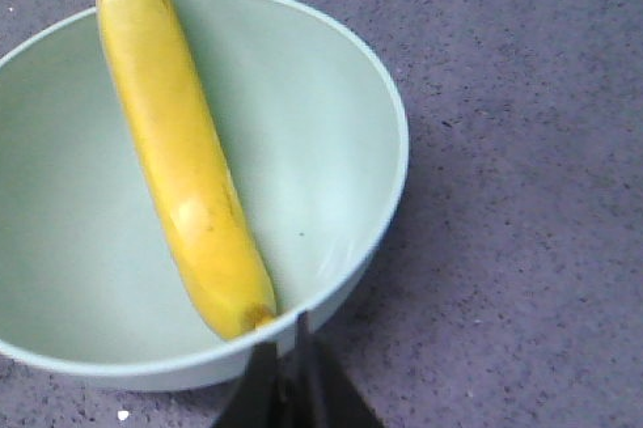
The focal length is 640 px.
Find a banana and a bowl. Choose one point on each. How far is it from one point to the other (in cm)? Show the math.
Banana: at (215, 254), depth ~ 27.8 cm
Bowl: at (43, 254), depth ~ 30.9 cm
Offset in the image plane ~ 8.5 cm
Depth offset = 30.9 - 27.8 = 3.1 cm
Straight-line distance = sqrt(offset in the image plane**2 + depth offset**2) = sqrt(8.5**2 + 3.1**2) = 9.0 cm
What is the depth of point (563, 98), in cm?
38.3
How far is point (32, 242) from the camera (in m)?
0.31
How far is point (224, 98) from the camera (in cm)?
34.7
